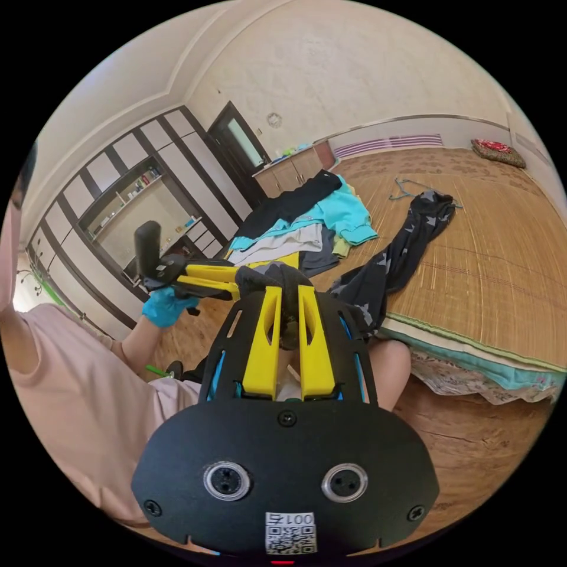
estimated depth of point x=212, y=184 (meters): 2.42
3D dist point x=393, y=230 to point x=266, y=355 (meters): 0.56
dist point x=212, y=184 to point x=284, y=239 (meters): 2.75
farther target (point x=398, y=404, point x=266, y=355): point x=398, y=404
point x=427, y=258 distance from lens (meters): 0.33
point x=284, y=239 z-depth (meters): 0.61
